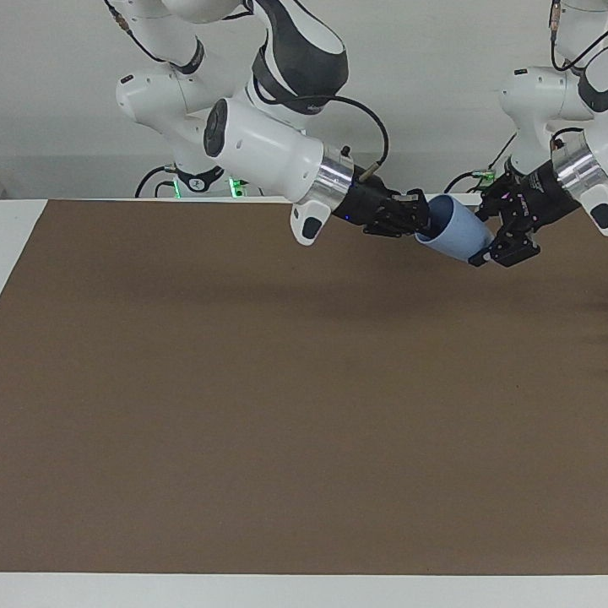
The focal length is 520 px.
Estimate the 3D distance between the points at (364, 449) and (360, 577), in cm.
19.7
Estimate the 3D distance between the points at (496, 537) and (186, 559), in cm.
47.7
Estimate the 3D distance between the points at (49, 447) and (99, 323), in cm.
25.2
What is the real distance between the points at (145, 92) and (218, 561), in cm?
89.8
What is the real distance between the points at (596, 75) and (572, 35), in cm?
47.0
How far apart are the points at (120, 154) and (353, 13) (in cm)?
96.2
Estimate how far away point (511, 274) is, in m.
1.121
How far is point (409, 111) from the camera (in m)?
1.766
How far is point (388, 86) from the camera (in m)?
1.685
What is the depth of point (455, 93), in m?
1.707
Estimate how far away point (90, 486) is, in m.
0.848
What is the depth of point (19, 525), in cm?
81.2
